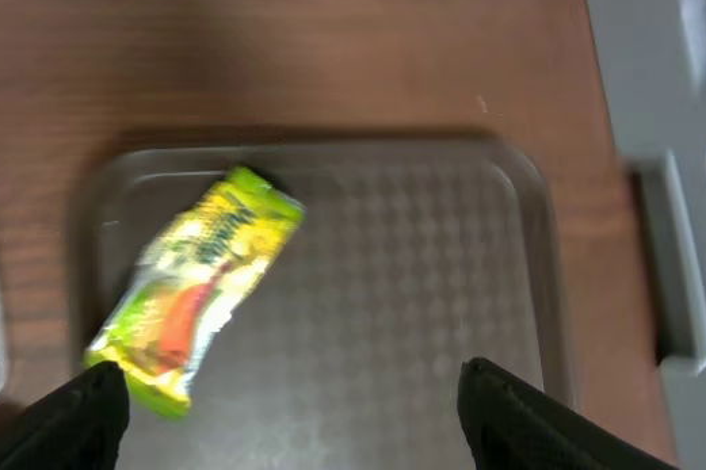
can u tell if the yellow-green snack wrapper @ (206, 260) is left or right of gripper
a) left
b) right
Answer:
a
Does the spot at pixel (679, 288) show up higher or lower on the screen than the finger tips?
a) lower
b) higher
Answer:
b
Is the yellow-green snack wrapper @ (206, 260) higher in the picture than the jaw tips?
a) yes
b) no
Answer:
a
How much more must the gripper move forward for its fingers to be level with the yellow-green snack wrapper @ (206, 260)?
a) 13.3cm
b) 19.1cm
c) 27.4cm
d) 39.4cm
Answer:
a
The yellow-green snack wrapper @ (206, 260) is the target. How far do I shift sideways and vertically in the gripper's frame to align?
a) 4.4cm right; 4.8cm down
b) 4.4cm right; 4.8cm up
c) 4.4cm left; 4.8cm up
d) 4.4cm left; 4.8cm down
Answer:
d
